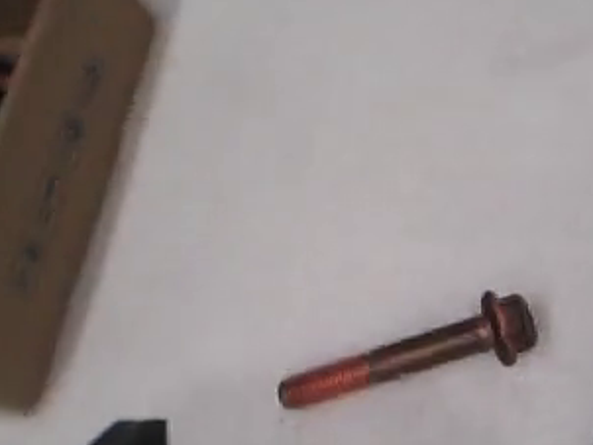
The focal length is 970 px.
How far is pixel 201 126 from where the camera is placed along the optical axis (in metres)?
0.330

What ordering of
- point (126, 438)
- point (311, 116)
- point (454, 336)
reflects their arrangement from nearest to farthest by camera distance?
point (126, 438) < point (454, 336) < point (311, 116)

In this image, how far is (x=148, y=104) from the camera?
342mm

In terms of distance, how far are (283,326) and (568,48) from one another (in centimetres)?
12.9

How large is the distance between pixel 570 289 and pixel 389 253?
54 mm

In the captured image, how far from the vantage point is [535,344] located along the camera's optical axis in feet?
0.849

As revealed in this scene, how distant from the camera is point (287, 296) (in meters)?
0.286

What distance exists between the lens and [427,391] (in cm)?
26.0

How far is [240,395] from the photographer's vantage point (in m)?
0.274

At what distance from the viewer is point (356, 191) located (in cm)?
30.2

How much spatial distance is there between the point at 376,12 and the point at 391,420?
0.150 metres

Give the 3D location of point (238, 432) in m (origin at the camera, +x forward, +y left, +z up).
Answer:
(0.268, 0.016, -0.058)

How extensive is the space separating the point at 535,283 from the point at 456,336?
0.108 ft

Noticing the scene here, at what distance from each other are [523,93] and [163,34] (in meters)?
0.134

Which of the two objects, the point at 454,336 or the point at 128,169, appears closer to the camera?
the point at 454,336

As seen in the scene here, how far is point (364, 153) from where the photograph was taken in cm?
30.9

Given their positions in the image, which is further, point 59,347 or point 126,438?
point 59,347

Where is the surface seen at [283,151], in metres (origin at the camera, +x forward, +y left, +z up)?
(0.316, 0.004, 0.023)

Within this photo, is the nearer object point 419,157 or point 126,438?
point 126,438

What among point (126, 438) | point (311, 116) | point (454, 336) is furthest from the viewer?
point (311, 116)

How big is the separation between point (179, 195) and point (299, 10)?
0.083 meters

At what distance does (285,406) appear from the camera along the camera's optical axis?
26.5 cm

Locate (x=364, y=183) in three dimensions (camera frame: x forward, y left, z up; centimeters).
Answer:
(30.3, -2.1, 1.2)
